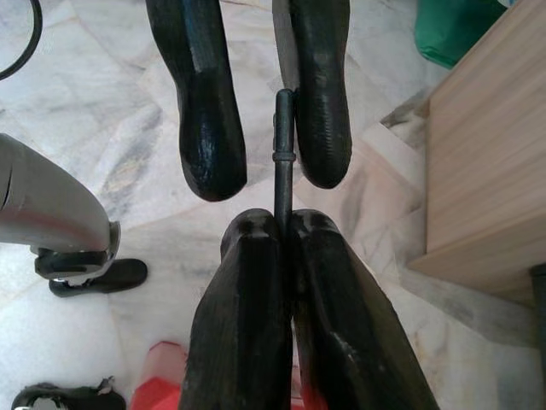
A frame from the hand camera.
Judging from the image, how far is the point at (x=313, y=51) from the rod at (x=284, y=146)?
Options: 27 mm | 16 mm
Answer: 27 mm
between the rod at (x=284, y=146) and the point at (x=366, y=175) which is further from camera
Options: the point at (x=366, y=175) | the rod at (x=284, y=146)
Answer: the point at (x=366, y=175)
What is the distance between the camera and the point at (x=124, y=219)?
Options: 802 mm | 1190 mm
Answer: 802 mm
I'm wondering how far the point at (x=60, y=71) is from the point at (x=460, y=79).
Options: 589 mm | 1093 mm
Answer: 1093 mm
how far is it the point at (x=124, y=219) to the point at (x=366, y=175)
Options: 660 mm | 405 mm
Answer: 660 mm
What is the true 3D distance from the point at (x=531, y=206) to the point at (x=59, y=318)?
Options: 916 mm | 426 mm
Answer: 916 mm
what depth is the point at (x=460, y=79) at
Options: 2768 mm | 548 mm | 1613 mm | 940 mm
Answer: 940 mm
